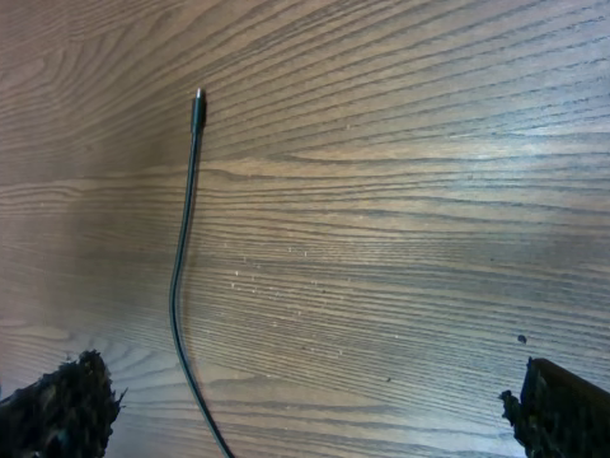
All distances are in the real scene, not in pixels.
* **straight-line distance the spot at pixel (148, 428) to the spot at pixel (347, 401):** 9 inches
* **depth to the spot at pixel (347, 401):** 11 inches
* **distance from camera to the spot at pixel (148, 428):** 16 inches
* **depth reading for the spot at pixel (428, 113):** 9 inches
* **farther of the spot at pixel (245, 269) and the spot at pixel (404, 144):** the spot at pixel (245, 269)
